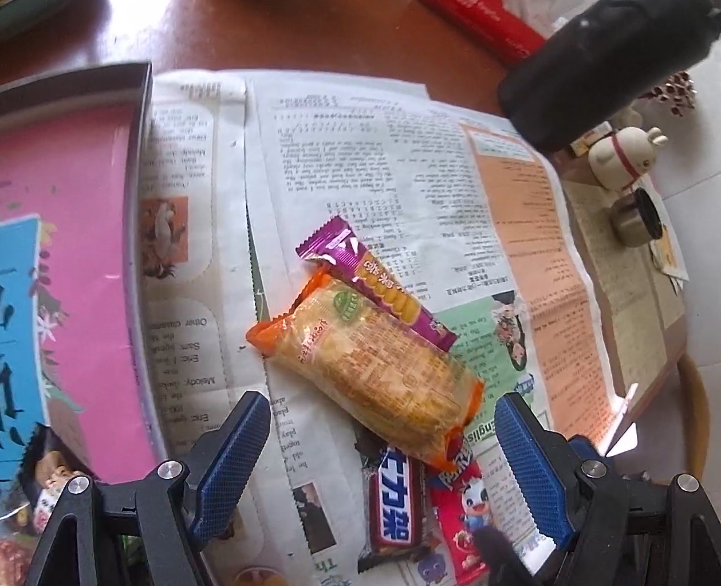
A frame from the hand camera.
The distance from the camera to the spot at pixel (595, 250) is 31.2 cm.
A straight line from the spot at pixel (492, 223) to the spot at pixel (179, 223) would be 20.6 cm long.
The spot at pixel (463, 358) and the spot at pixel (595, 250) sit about 23.5 cm from each other.
